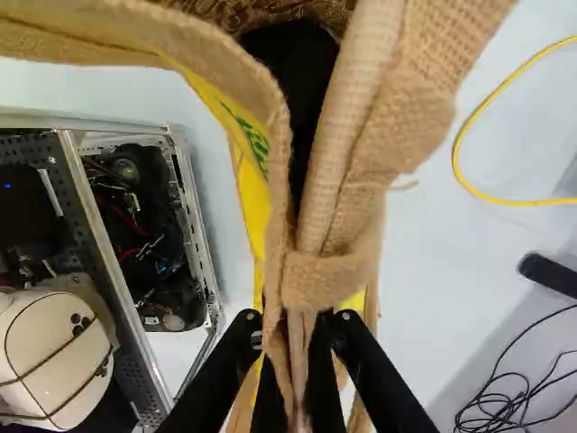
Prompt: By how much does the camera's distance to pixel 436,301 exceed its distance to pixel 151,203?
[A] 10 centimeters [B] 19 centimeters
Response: [B]

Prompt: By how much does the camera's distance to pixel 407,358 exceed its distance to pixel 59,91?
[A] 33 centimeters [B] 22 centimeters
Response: [B]

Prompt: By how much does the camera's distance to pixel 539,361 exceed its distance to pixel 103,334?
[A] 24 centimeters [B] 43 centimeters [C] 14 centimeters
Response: [B]

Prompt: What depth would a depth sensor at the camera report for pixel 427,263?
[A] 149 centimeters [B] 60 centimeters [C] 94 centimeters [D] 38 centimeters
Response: [B]

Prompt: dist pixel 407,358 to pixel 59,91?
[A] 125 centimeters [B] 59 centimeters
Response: [A]

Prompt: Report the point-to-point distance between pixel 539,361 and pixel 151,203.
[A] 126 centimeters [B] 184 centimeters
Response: [A]

